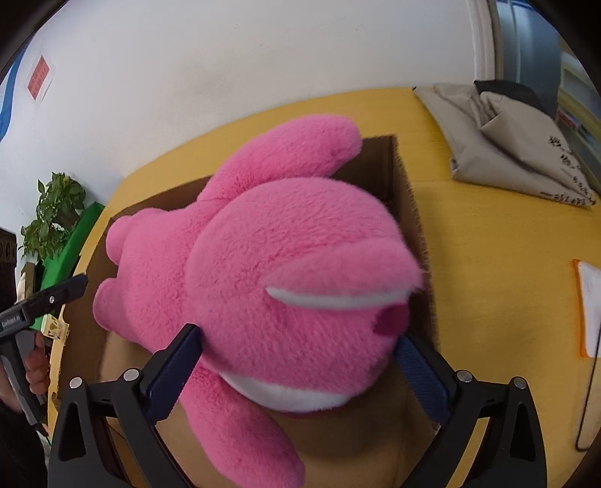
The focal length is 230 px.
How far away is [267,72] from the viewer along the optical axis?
0.469 meters

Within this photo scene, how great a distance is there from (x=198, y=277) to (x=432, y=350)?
0.116 metres

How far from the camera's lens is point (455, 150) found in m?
0.242

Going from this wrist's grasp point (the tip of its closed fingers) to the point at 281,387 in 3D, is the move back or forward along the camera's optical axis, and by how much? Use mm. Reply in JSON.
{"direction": "back", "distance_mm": 26}

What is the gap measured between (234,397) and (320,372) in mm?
54

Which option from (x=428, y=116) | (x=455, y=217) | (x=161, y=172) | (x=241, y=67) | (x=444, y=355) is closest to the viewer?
(x=444, y=355)

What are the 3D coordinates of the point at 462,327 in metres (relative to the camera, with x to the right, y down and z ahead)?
(0.150, 0.064, 0.166)

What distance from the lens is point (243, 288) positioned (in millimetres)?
99

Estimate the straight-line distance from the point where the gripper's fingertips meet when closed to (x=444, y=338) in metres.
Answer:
0.141

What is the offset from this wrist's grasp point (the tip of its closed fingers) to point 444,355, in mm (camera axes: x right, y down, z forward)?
(127, 49, 32)

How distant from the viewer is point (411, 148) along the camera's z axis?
0.304 meters

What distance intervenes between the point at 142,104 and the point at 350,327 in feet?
2.843

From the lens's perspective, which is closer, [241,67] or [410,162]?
[410,162]

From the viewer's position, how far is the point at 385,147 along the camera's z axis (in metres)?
0.185

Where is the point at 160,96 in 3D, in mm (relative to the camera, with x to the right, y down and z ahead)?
(-433, -509, 503)

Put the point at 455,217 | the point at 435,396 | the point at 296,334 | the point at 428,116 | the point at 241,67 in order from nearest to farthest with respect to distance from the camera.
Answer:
the point at 435,396, the point at 296,334, the point at 455,217, the point at 428,116, the point at 241,67

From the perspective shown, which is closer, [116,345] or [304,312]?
[304,312]

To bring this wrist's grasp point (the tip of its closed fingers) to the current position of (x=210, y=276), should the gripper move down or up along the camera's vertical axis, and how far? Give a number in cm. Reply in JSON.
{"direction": "up", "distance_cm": 2.7}

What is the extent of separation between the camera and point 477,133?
0.773 feet

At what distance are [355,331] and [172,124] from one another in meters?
0.833

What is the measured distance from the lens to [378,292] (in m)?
0.084

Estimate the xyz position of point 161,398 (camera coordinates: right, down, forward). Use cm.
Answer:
(-5.0, 5.2, 6.3)

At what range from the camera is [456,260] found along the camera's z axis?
199 mm

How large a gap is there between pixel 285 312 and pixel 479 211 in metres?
0.268

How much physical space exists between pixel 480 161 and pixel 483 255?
0.466 feet

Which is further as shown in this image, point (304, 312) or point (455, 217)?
point (455, 217)

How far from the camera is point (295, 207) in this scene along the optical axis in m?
0.103
